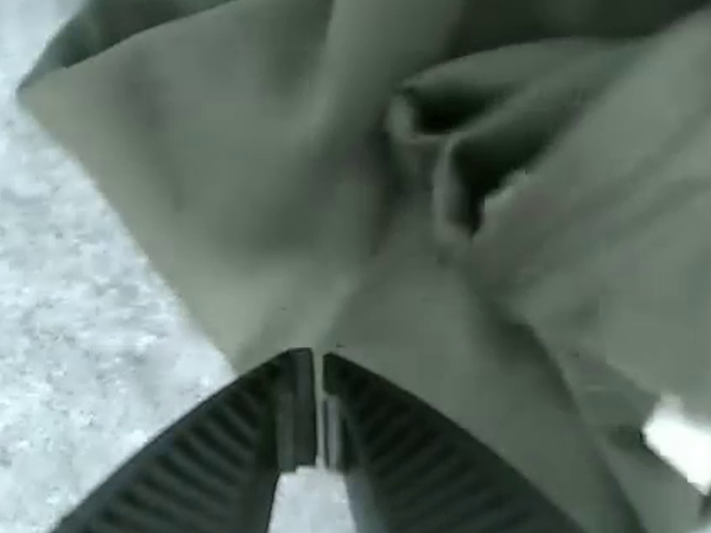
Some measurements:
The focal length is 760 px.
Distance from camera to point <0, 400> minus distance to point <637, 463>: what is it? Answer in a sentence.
How much farther point <0, 400> is than point <637, 463> from the camera: 43 millimetres.
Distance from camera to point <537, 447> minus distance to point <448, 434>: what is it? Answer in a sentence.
How much farther point <537, 447> is than point <448, 434> from the camera: 32 millimetres.
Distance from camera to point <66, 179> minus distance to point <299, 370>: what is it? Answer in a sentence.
How much farther point <66, 179> is than point <299, 370> from the camera: 34 millimetres.
